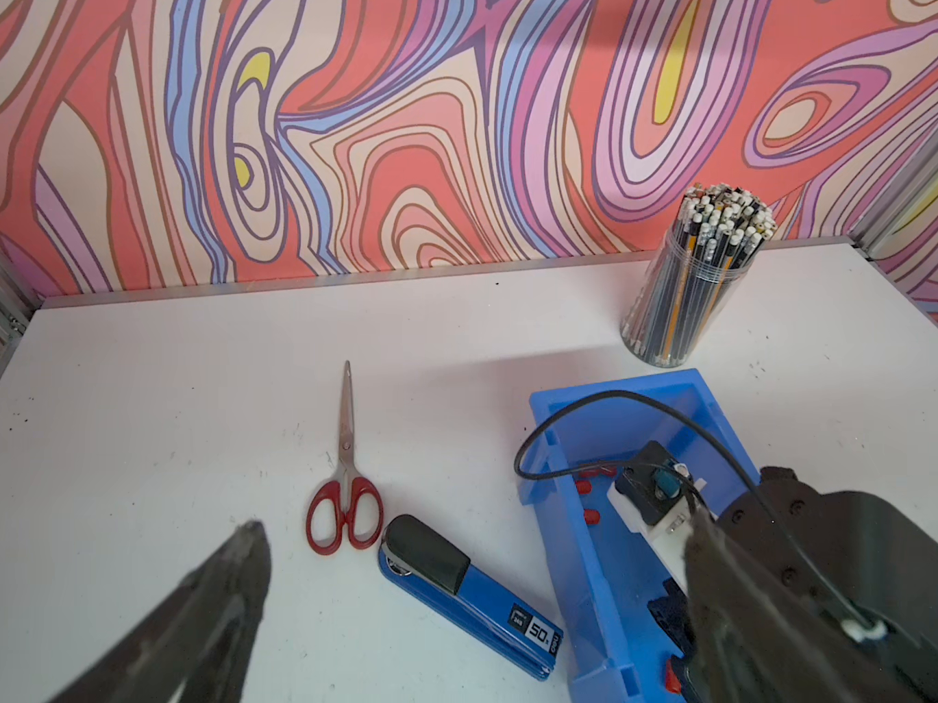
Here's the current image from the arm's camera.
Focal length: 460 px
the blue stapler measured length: 5.6 inches
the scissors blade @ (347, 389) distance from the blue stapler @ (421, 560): 7.7 inches
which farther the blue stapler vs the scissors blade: the scissors blade
